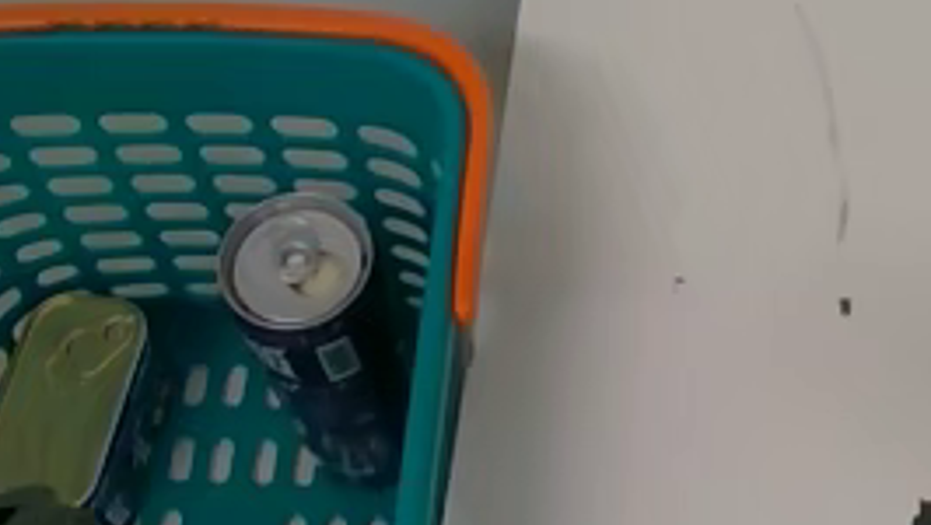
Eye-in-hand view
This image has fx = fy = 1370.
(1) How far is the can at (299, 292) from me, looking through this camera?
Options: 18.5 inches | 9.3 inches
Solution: 18.5 inches
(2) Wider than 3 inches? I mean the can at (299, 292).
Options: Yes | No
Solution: No
